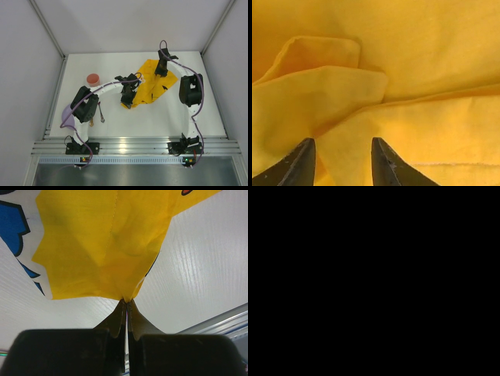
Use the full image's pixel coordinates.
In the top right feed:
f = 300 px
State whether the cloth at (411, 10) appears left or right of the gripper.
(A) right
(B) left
(A) right
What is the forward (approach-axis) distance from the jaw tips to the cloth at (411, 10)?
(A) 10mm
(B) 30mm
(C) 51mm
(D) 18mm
(C) 51mm
